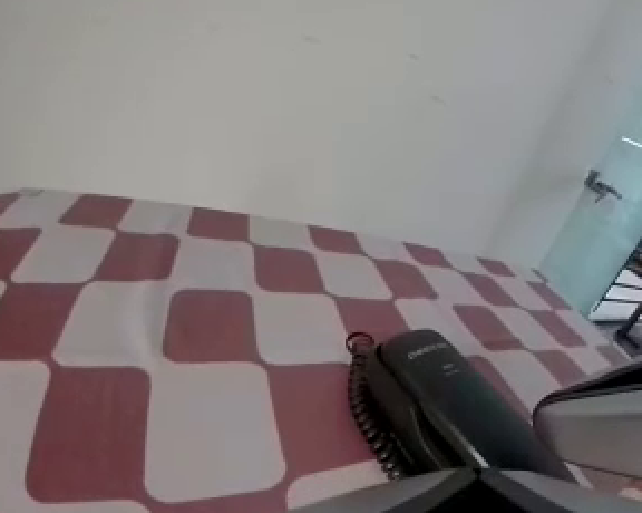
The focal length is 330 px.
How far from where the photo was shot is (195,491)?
15.5cm

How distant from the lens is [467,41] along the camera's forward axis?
0.847 m

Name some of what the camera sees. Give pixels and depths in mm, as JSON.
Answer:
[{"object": "handset", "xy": [444, 398], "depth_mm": 163}]

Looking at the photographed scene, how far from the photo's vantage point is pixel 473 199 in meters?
1.120

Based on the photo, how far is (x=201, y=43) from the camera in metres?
0.780

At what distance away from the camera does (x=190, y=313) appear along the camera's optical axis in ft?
0.897

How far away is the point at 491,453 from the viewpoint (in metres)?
0.135

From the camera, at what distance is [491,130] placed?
3.262 ft

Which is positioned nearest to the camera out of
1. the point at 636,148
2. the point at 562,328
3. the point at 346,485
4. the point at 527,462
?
the point at 527,462

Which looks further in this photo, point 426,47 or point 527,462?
point 426,47

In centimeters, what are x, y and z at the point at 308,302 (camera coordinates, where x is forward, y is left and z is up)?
(31.6, 1.2, -4.1)

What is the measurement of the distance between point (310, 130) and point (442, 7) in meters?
0.484

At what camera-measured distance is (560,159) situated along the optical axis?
1077 millimetres

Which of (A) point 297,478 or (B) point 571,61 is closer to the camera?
(A) point 297,478

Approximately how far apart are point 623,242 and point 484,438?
6.469 feet

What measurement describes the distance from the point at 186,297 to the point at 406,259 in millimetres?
273

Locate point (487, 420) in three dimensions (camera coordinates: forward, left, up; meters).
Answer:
(0.150, -0.082, -0.088)

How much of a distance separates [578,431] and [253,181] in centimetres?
96.3
